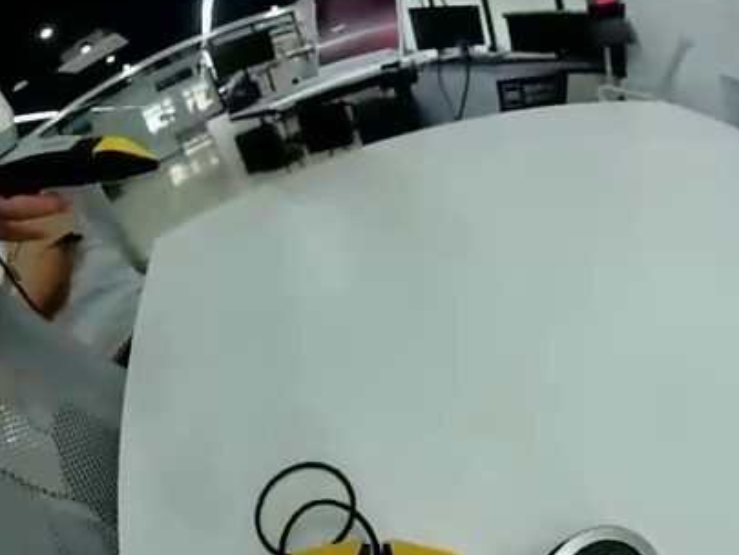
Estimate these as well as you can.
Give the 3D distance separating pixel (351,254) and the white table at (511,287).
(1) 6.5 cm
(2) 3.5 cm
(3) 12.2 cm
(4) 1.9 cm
3
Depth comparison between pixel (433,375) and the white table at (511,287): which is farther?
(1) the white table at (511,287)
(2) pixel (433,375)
1
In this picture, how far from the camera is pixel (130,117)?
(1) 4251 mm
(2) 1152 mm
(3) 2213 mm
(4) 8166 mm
1
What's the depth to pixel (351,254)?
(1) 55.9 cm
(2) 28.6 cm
2
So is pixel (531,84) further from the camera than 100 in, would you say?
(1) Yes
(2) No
2
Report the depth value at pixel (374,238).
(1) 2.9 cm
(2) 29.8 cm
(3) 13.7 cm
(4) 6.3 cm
2
